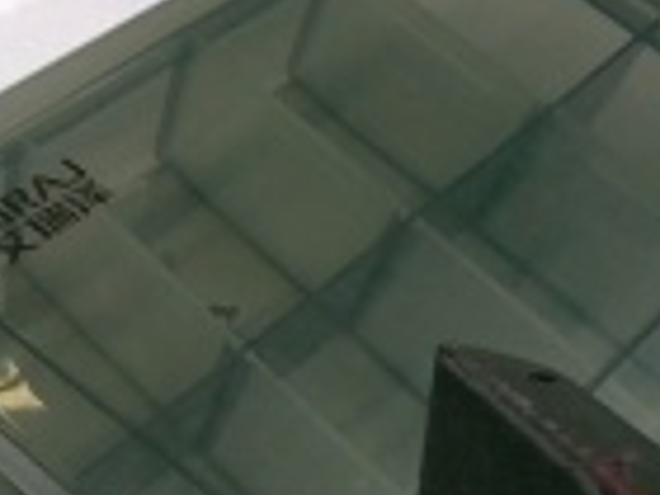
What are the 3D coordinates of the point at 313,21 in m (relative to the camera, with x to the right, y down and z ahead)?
(-0.005, -0.051, 0.244)

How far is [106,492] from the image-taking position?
0.16m

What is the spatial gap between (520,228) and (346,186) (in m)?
0.04

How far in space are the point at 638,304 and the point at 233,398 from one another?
0.281ft

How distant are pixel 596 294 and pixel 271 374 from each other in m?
0.07

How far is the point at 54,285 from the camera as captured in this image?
17.9cm

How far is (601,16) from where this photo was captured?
27.4 cm

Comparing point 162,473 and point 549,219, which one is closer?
point 162,473

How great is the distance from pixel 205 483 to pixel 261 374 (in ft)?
0.08

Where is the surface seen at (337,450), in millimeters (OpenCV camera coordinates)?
(1, 35, 180)

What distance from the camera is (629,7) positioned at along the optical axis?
0.28 m

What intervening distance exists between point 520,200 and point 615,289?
2.6 cm

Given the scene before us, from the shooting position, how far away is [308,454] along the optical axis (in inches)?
7.02

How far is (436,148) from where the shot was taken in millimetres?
231

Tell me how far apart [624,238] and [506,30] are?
6.1cm

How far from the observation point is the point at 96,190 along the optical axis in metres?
0.20

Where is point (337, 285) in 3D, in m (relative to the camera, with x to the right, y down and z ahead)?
(0.001, 0.008, 0.212)

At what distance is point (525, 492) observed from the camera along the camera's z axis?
0.09 meters

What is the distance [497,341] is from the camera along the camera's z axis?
21.3cm

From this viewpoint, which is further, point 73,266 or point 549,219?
point 549,219
